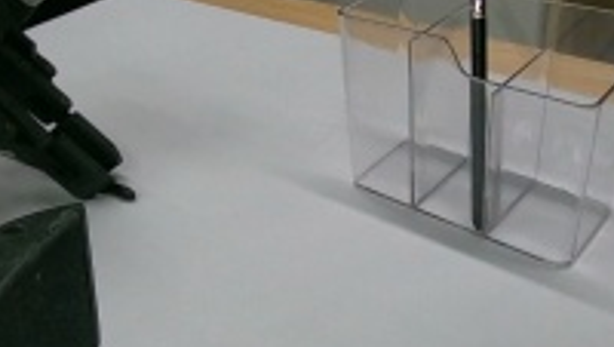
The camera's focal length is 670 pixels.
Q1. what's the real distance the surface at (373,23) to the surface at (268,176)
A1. about 12.1 centimetres

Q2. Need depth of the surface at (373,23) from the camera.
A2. about 30.9 centimetres

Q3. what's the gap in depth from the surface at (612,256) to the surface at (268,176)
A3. about 8.4 centimetres

